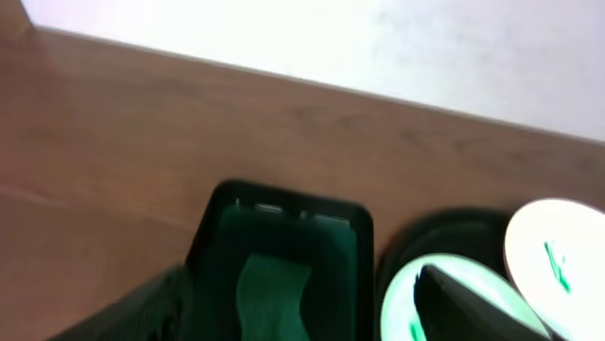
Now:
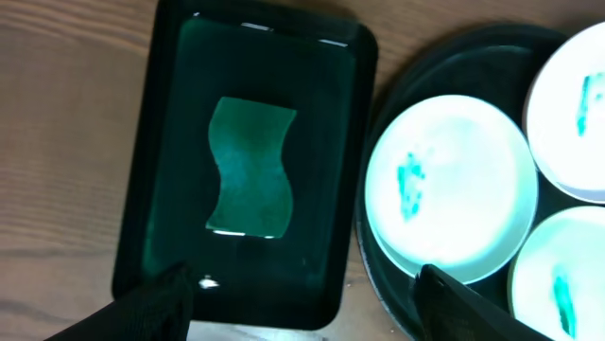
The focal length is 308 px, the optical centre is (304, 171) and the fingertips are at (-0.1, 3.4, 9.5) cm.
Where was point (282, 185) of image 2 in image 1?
[301, 337]
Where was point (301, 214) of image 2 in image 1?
out of view
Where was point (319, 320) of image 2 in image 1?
out of view
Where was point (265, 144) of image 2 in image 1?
[285, 295]
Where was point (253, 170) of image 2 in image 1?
[274, 319]
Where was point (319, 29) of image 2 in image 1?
[327, 210]
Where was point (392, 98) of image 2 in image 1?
[389, 261]
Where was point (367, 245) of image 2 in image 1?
out of view
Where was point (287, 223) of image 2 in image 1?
out of view
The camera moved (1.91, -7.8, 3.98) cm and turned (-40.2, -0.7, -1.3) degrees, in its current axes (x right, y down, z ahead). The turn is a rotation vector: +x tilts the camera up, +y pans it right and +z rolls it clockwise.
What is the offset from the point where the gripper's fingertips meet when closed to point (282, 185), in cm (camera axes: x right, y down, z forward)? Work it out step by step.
In image 1: (301, 337)
Lens distortion: small
With the camera's turn undone = (301, 337) rotated by (40.2, 0.7, 1.3) degrees = (304, 106)
Disparity in y = 106 - 185 = -79 px
Pixels from centre = 106 - 171 = -65 px
Depth = (focal length * move down - pixels from centre * move ahead) / disparity = (308 * (-7.8) - (-65) * 3.98) / (-79) = (-2402.4 - (-258.7)) / (-79) = -2143.7 / (-79) = 27.1 cm
Right of the camera = (x - centre x) * depth / focal length = (282 - 304) * 27.1 / 308 = -1.9 cm
Down from the camera = (y - centre y) * depth / focal length = (185 - 171) * 27.1 / 308 = 1.2 cm
From the fingertips = (right, down, depth) - fingertips = (-1.9, 1.2, 27.1) - (-0.1, 3.4, 9.5) = (-1.8, -2.2, 17.6) cm
Between the fingers? no
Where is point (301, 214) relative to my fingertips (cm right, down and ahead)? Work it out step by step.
In image 1: out of view, so can't triangulate
Depth ~ 29.8 cm
Right of the camera = (x - centre x) * depth / focal length = (301 - 304) * 29.8 / 308 = -0.3 cm
Down from the camera = (y - centre y) * depth / focal length = (214 - 171) * 29.8 / 308 = 4.2 cm
From the fingertips = (right, down, depth) - fingertips = (-0.3, 4.2, 29.8) - (-0.1, 3.4, 9.5) = (-0.2, 0.8, 20.3) cm
Between the fingers? no
